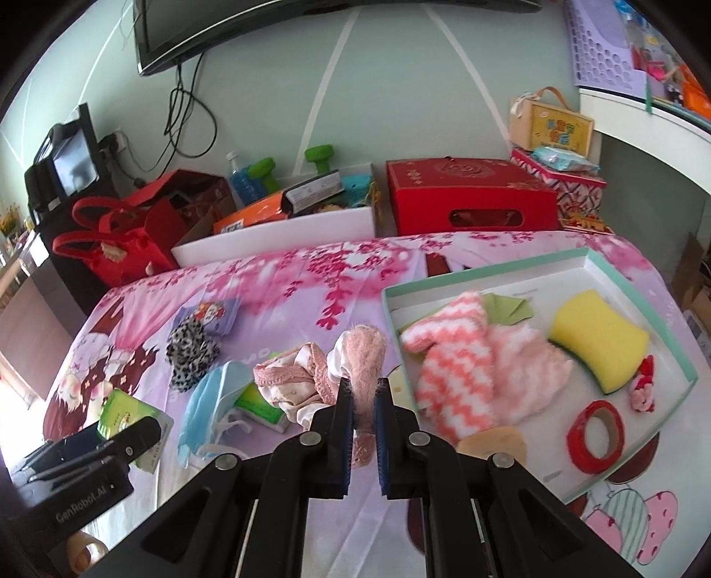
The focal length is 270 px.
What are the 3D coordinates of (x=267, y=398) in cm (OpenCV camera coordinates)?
(-5.3, 4.8, 14.4)

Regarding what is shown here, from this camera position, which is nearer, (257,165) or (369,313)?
(369,313)

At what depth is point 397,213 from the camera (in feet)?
1.469

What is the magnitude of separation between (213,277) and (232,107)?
49.7 cm

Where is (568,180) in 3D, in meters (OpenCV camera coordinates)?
(0.452, -0.290, 0.414)

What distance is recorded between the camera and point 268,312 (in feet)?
1.027

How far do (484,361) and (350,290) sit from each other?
18.8 cm

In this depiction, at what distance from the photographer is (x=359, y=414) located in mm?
115

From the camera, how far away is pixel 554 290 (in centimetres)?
25.9

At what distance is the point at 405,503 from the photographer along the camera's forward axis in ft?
0.493

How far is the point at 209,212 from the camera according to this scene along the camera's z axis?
581mm

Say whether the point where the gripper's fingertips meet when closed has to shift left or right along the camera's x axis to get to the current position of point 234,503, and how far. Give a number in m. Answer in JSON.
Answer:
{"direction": "left", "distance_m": 0.034}

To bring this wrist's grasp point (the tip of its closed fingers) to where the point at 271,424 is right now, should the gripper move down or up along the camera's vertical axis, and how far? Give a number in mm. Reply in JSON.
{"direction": "down", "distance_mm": 49}

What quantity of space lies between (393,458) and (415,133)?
70.5cm

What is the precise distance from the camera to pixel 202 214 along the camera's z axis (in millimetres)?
556

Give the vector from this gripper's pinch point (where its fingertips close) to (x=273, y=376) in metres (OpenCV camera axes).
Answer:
(-0.049, -0.002, 0.014)

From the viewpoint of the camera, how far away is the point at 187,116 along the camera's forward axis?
490 millimetres

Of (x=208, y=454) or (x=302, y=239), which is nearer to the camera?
(x=208, y=454)

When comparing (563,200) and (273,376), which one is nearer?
(273,376)

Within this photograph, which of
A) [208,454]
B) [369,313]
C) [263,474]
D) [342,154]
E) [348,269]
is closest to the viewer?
[263,474]

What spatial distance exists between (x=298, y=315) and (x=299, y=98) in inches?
22.48

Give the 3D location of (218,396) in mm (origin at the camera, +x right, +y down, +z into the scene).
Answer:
(-105, 61, 176)

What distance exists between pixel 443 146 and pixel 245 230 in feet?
1.709

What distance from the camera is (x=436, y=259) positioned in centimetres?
33.6

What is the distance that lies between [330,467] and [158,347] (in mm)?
348

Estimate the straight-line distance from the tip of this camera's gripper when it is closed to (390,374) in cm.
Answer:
10.7

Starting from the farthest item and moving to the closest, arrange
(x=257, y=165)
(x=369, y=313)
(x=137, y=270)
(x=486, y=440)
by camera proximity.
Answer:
1. (x=257, y=165)
2. (x=137, y=270)
3. (x=369, y=313)
4. (x=486, y=440)
